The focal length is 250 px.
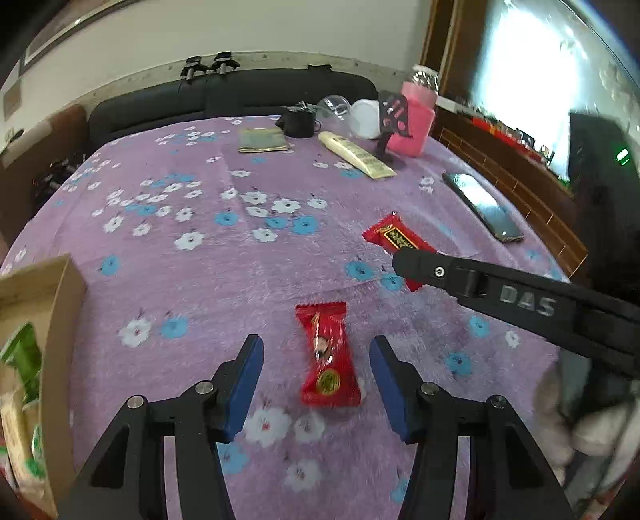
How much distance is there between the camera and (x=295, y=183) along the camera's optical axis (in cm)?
27.6

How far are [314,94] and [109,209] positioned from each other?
128.8cm

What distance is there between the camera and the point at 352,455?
0.107m

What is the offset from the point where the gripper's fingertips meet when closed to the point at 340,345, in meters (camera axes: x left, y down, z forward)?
(-0.014, 0.004, 0.002)

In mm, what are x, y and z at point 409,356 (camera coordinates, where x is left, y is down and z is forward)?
(-63, 55, 152)

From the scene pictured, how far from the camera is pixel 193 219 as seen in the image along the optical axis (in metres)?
0.214

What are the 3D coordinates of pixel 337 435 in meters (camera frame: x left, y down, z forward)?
(-0.012, 0.088, 0.115)

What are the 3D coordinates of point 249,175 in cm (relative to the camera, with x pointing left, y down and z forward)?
(8.3, -12.5, 27.8)

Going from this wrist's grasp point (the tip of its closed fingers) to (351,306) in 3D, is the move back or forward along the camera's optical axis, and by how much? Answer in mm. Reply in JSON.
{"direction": "forward", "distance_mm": 44}

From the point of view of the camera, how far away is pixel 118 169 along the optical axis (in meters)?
0.290

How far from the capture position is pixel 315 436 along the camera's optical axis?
113mm

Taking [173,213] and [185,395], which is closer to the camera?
[185,395]

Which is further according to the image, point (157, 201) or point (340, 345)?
point (157, 201)

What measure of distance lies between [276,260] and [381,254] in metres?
0.092

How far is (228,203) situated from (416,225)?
0.658ft

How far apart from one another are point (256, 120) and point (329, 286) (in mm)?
453

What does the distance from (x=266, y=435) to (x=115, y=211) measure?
0.288 metres

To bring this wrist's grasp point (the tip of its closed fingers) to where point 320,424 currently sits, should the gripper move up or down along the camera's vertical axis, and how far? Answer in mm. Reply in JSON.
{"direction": "down", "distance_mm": 47}

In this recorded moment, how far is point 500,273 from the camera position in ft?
0.203

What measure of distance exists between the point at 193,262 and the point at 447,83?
4.859 feet

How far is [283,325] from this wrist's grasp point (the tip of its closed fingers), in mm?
34

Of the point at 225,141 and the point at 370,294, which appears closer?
the point at 370,294

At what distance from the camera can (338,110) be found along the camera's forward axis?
1.276 ft

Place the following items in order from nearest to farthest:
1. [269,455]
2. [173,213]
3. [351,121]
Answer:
[269,455] → [173,213] → [351,121]

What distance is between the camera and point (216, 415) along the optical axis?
6.6 centimetres

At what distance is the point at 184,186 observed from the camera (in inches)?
9.95

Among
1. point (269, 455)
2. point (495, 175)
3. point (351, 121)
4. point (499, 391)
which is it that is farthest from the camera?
point (495, 175)
